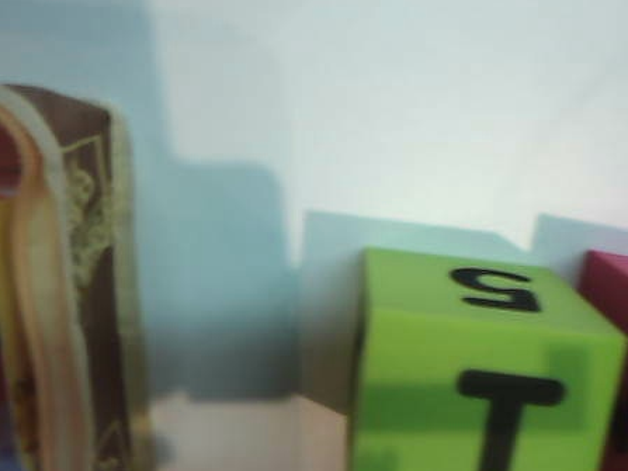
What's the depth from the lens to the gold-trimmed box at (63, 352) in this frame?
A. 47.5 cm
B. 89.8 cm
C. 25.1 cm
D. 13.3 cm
D

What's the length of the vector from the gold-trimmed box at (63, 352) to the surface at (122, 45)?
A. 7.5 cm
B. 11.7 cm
A

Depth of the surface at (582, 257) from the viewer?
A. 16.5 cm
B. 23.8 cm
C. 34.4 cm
A

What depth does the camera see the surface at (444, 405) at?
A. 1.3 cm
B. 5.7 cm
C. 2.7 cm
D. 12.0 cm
D

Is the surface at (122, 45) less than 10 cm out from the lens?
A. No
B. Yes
A

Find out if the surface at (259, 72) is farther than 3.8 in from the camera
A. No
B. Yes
B

